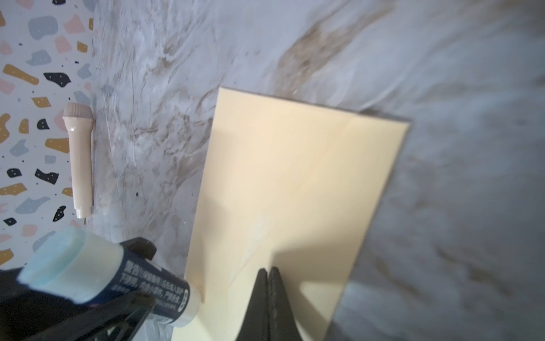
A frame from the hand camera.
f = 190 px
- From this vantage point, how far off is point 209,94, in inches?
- 5 in
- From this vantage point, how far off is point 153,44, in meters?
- 0.21 m
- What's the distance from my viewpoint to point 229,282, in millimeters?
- 121 mm
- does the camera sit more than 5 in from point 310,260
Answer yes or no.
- no
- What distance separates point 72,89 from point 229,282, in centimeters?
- 66 cm
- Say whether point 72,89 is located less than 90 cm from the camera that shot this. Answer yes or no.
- yes
